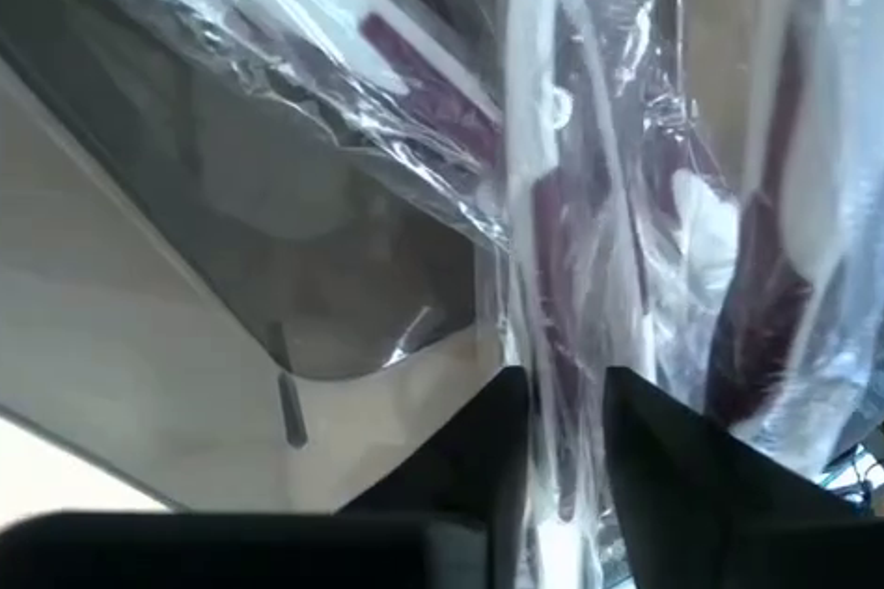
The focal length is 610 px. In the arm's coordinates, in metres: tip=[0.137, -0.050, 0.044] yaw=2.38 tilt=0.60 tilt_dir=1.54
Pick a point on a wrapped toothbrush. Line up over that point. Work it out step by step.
Wrapped toothbrush: pixel (538, 286)
Where the gripper would land: (563, 380)
Gap right in the picture ≈ 0.000 m
Gap up in the picture ≈ 0.013 m
Picture right, in the arm's axes = (cos(yaw), sin(yaw)) = (cos(2.38), sin(2.38)) = (-0.724, 0.690)
Picture up, in the arm's axes = (-sin(yaw), cos(yaw)) = (-0.690, -0.724)
Move = gap right × picture right + gap up × picture up = 0.000 × (-0.724, 0.690) + 0.013 × (-0.690, -0.724) = (-0.009, -0.009) m
Goal = tip + move = (0.137, -0.050) + (-0.009, -0.009) = (0.128, -0.059) m
Distance to move = √((-0.009)² + (-0.009)²) = 0.013 m
Already lined up (within 0.02 m)? 0.013 < 0.02, so yes
